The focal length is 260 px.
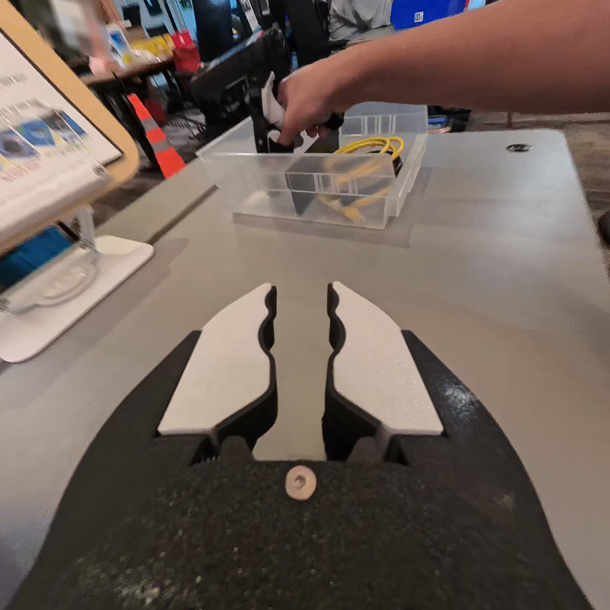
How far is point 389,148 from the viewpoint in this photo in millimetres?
395

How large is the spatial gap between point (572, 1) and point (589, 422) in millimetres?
311

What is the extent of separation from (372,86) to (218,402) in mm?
343

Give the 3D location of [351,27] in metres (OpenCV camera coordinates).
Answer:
(0.274, -1.620, 1.496)

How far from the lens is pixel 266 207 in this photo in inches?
15.97

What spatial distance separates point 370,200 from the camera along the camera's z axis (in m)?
0.32

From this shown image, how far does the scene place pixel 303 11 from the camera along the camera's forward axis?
1553 millimetres

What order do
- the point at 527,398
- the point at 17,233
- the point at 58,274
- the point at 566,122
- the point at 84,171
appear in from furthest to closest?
the point at 566,122
the point at 58,274
the point at 84,171
the point at 17,233
the point at 527,398

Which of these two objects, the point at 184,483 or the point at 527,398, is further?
the point at 527,398

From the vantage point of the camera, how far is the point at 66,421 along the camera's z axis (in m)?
0.24

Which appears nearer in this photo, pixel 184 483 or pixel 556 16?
pixel 184 483

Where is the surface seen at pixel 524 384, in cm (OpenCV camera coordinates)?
(17.1, 6.2, 20.0)

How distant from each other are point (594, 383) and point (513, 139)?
1.491ft

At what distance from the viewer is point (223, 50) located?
213.8cm

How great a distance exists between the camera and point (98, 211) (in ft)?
7.38

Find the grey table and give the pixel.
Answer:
(462, 297)

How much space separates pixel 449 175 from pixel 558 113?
0.16m

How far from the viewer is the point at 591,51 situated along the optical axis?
0.20 m
